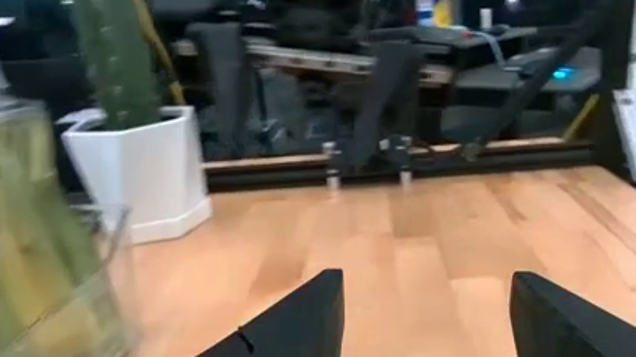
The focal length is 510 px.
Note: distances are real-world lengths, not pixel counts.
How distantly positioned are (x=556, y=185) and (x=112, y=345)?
0.576m

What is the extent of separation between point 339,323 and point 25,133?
313 mm

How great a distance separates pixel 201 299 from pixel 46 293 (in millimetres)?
156

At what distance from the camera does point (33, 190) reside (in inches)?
13.96

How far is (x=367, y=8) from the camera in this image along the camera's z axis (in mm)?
306

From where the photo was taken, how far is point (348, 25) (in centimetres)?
31.0

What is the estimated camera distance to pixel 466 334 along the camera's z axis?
386mm

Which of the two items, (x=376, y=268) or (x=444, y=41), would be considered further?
(x=376, y=268)

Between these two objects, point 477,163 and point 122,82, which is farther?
point 477,163

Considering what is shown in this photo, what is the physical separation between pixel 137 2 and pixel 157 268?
0.306 meters

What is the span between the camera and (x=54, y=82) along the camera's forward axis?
3.054m

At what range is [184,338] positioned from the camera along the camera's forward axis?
43.4cm

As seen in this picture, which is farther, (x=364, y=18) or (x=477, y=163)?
(x=477, y=163)

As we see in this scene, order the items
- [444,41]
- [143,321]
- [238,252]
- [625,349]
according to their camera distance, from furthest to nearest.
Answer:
1. [238,252]
2. [143,321]
3. [444,41]
4. [625,349]

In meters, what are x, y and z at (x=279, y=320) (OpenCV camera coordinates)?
(-0.006, 0.022, 0.079)

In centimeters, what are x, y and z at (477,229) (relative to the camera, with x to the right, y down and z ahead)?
(18.4, 5.9, 56.6)

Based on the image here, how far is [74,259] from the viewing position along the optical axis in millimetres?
377

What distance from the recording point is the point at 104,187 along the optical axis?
2.032ft

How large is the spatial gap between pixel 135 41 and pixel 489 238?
460 mm

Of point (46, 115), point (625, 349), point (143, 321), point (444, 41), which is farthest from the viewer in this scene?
point (143, 321)

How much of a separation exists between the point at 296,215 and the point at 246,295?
0.646 feet

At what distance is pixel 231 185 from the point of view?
813 millimetres

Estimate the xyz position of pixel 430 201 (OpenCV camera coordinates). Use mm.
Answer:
(152, 31, 670)
